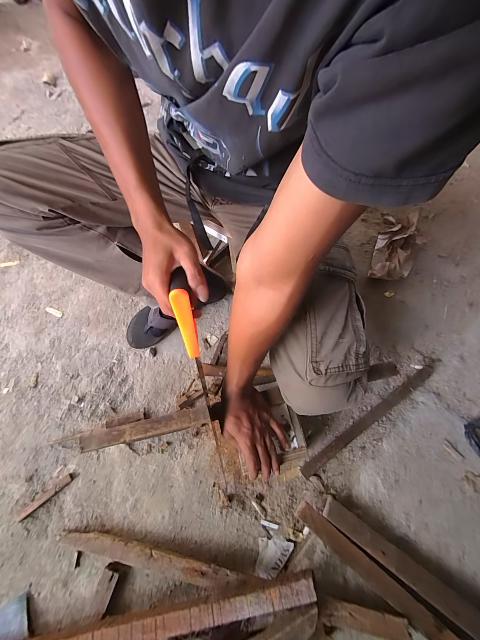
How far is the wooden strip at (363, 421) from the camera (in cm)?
54.4
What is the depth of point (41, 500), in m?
0.502
